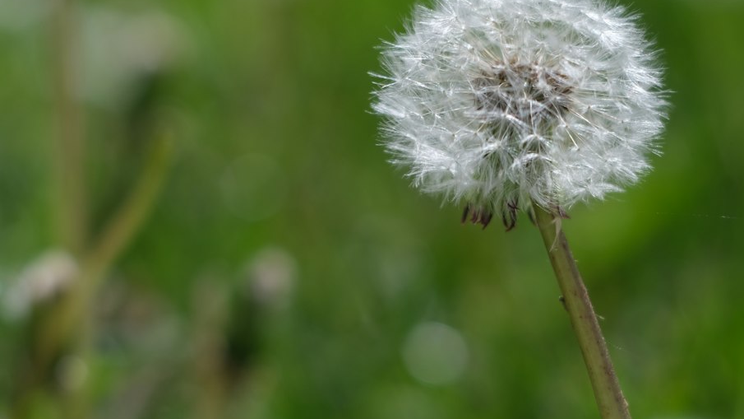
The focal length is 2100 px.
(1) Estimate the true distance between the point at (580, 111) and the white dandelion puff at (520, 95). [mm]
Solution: 10 mm
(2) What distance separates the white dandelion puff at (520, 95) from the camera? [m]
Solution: 0.298 m
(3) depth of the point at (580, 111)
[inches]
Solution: 11.9 in
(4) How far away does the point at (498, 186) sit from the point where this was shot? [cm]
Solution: 29.1 cm
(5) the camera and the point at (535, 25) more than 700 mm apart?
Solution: no
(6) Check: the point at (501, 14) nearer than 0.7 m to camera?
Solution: yes
